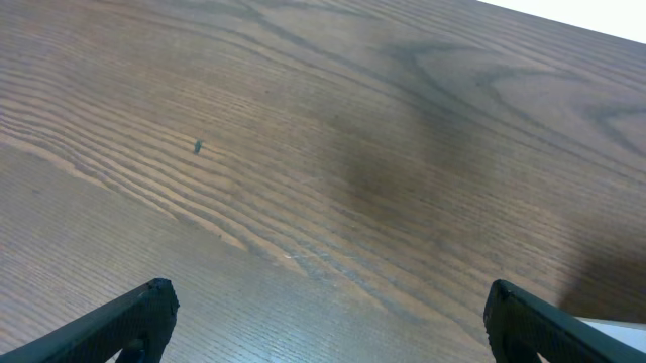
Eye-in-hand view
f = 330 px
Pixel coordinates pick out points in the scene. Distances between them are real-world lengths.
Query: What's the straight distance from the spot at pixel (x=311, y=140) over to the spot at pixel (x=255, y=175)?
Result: Roughly 6 centimeters.
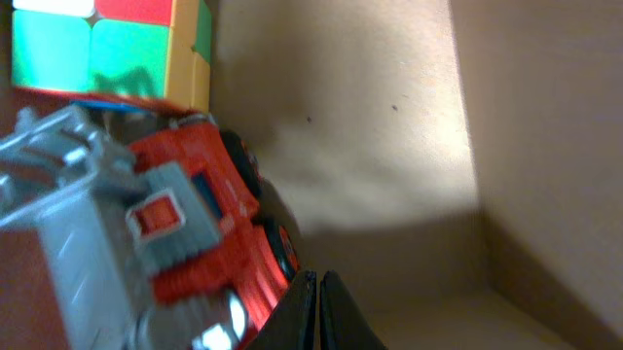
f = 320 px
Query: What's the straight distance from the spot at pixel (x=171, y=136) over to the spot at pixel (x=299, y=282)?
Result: Roughly 7 centimeters.
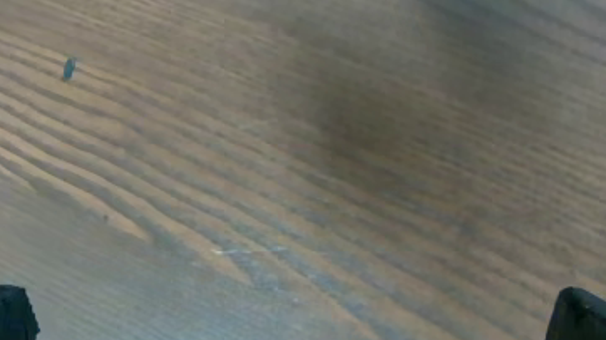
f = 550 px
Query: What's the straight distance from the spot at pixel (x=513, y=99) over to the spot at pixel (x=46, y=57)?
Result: Roughly 28 centimeters.
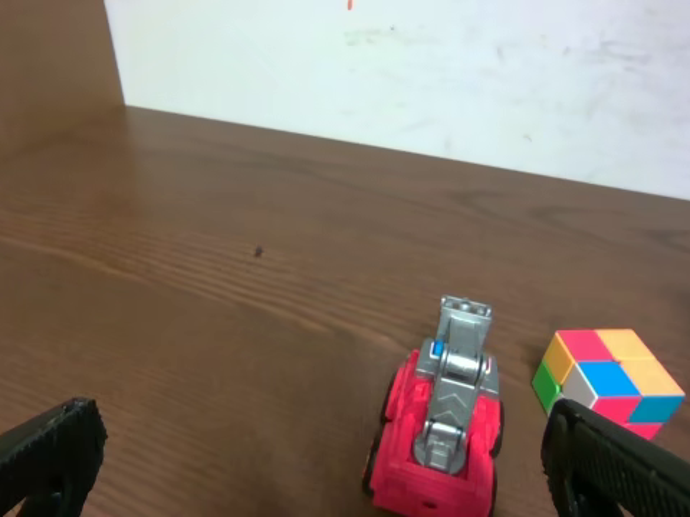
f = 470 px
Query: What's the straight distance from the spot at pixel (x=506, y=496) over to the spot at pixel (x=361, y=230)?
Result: Roughly 26 centimeters.
